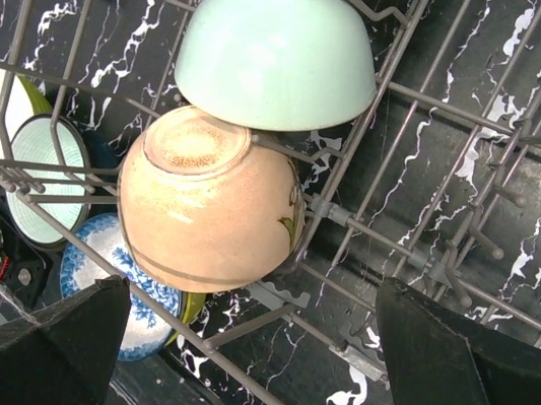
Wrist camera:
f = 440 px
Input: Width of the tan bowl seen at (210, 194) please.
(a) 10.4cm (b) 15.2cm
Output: a
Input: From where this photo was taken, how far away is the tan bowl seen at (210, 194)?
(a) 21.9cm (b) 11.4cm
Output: a
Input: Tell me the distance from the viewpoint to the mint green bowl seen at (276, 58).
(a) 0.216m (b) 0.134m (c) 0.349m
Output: a
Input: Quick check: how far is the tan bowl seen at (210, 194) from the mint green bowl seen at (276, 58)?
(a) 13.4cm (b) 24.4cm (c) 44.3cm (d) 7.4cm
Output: d
